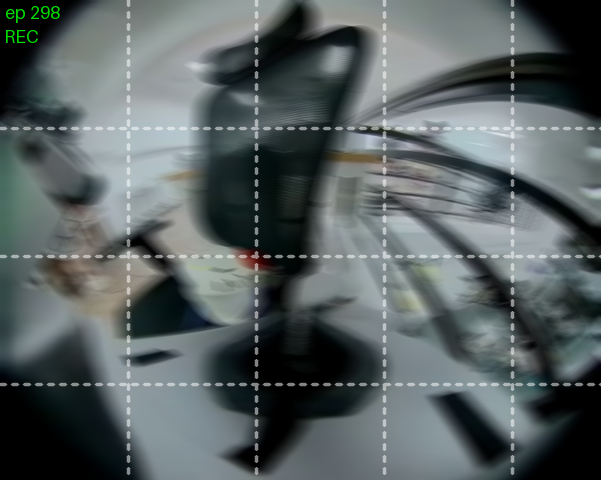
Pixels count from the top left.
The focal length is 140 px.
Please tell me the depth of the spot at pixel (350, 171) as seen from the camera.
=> Estimated at 40.7 centimetres.
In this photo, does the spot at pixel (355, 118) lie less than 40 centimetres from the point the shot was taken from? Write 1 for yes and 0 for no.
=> 0
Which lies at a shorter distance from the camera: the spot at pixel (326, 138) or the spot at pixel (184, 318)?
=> The spot at pixel (326, 138) is the nearer one.
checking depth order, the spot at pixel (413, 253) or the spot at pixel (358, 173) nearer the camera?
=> the spot at pixel (358, 173)
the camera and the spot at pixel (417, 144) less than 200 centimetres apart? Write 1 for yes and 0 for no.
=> 1
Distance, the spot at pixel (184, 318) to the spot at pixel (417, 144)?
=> They're about 187.7 centimetres apart.
